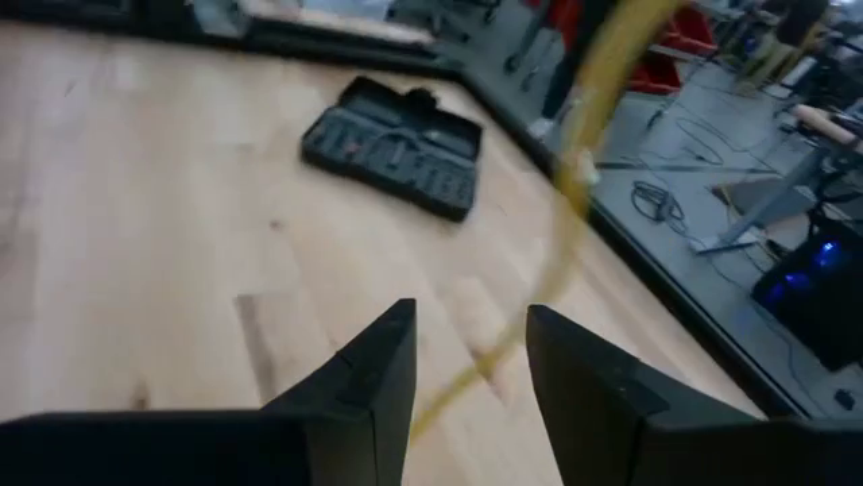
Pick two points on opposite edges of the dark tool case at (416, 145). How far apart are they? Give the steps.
True span ≈ 15.4 cm
Endpoints: (326, 110), (477, 170)
Span in pixels = √((477 − 326)² + (170 − 110)²) = 162 px
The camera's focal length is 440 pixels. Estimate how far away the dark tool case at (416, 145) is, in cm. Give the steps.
Depth = focal length × true span / span in pixels = 440 × 15.4 / 162 = 41.8 cm
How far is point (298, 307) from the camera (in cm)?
26.9
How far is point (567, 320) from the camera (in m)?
0.094
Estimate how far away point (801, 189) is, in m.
2.119
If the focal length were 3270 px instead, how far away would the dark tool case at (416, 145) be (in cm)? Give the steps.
Depth = focal length × true span / span in pixels = 3270 × 15.4 / 162 = 310.9 cm
